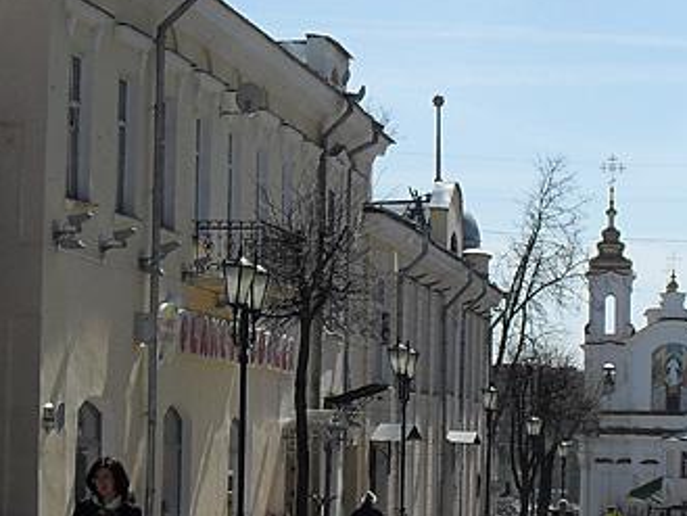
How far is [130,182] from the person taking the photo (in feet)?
117

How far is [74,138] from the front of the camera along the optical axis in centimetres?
3322

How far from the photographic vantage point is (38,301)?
102 feet

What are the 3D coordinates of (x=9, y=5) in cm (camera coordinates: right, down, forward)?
(-451, -341, 3161)

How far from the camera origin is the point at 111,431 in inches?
1360

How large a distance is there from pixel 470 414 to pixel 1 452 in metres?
40.4

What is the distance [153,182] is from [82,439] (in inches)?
182

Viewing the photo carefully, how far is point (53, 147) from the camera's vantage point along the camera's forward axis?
1245 inches

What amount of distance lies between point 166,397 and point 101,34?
263 inches

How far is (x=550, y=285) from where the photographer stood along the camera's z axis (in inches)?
2707

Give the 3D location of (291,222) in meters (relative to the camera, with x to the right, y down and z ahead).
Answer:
(-0.95, -0.65, 42.43)

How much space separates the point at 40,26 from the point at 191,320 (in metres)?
7.78

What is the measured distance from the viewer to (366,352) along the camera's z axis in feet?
177

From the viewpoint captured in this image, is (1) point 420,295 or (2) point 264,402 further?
(1) point 420,295

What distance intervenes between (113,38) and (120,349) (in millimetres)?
4663

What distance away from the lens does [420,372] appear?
61.4m

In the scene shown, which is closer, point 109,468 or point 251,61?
point 109,468

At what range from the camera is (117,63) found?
34.7 metres

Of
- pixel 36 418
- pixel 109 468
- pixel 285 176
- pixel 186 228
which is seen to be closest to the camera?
pixel 109 468

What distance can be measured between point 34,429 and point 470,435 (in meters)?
31.6

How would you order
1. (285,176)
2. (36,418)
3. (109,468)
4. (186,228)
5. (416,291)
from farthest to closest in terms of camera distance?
(416,291), (285,176), (186,228), (36,418), (109,468)

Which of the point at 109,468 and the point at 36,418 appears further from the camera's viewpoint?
the point at 36,418

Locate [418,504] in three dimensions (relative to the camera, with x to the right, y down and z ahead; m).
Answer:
(2.01, 6.59, 61.68)
